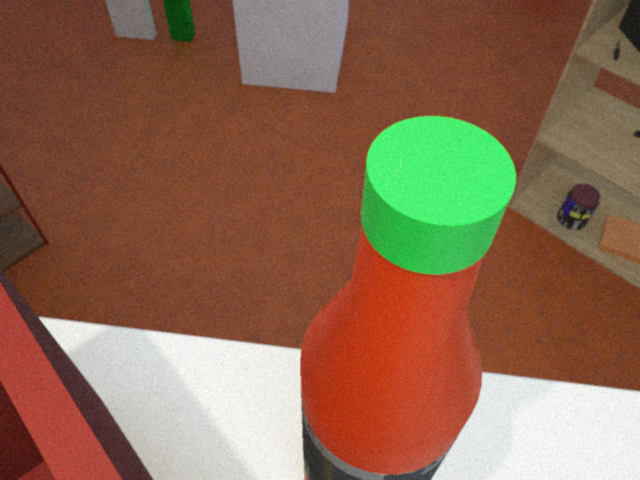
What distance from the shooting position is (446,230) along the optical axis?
0.113 metres

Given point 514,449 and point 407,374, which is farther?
point 514,449

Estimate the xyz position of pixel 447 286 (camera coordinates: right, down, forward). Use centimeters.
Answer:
(2.8, 1.0, 13.1)

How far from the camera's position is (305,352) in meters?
0.191

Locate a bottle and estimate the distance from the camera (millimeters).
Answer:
(405, 308), 138 millimeters

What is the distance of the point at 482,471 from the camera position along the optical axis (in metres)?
0.308

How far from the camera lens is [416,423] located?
0.171 m

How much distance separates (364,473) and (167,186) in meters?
1.487

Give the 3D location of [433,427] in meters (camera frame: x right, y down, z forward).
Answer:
(0.033, 0.055, 0.174)

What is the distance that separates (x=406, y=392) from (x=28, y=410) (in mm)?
99

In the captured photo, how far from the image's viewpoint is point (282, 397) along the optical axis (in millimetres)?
331

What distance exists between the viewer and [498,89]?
6.097 feet

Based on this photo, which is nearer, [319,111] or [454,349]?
[454,349]

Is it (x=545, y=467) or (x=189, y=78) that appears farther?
(x=189, y=78)

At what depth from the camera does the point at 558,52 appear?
77.68 inches

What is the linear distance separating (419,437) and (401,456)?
0.011 m

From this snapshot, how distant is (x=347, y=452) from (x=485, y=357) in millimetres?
1203

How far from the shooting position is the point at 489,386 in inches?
13.23
